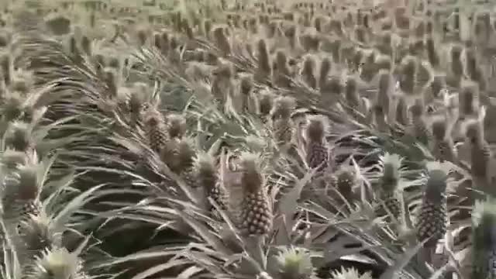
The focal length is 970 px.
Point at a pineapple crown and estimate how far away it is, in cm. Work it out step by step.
Pixel: (40, 232)
Endpoints: (20, 225), (60, 239)
Apparent size = √((60 − 20)² + (239 − 225)²) = 42 px
Actual size ≈ 14.3 cm
Depth = focal length × actual size / apparent size = 970 × 14.3 / 42 = 330.3 cm
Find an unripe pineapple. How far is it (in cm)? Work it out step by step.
Pixel: (433, 207)
Endpoints: (429, 246), (438, 163)
Apparent size = √((438 − 429)² + (246 − 163)²) = 83 px
Actual size ≈ 27.6 cm
Depth = focal length × actual size / apparent size = 970 × 27.6 / 83 = 322.6 cm
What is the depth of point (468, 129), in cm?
383.4
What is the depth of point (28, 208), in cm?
357.2
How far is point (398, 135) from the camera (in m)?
4.139
